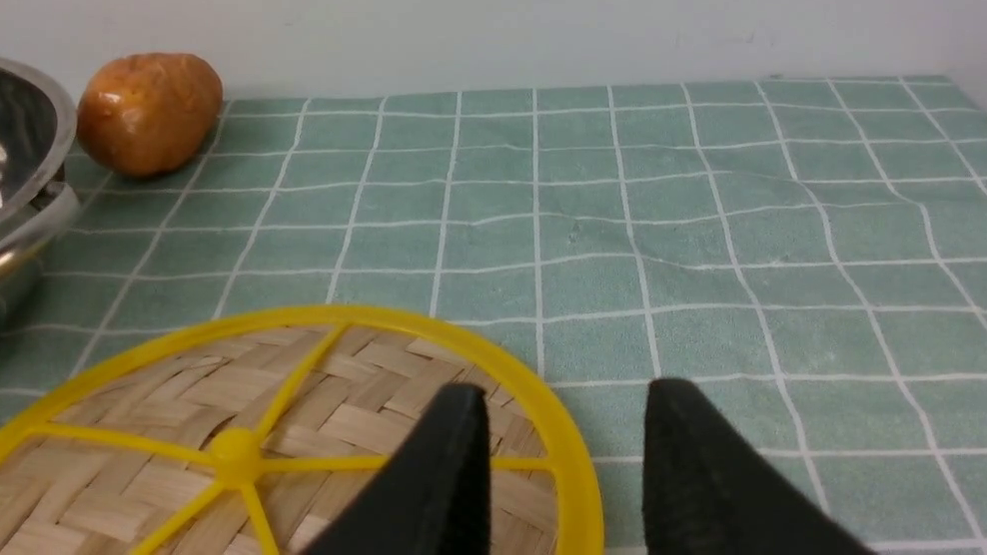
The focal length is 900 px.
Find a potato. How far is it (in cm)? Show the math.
Pixel: (147, 112)
Edges: (149, 53), (149, 177)
Apparent size = 177 − 53 = 124 px
True size ≈ 6.8 cm
Depth = focal length × true size ÷ apparent size = 900 × 6.8 ÷ 124 = 49.4 cm
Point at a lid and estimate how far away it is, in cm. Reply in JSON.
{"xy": [238, 446], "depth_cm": 28.6}
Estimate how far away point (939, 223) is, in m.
0.44
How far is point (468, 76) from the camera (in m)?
0.58
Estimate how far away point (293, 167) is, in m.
0.51
